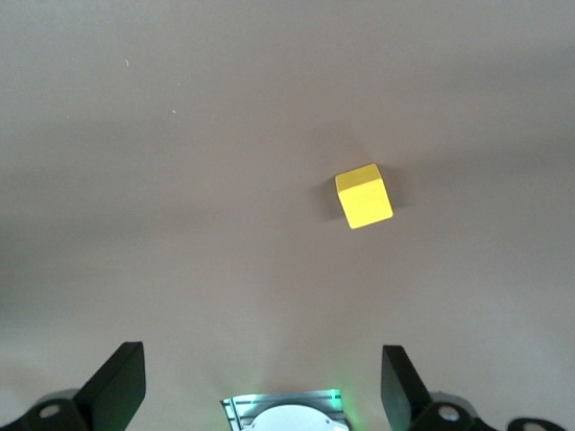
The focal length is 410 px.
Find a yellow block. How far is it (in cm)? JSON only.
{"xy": [361, 191], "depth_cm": 43.5}
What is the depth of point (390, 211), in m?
0.443
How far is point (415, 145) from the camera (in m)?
0.456
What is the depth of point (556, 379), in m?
0.616
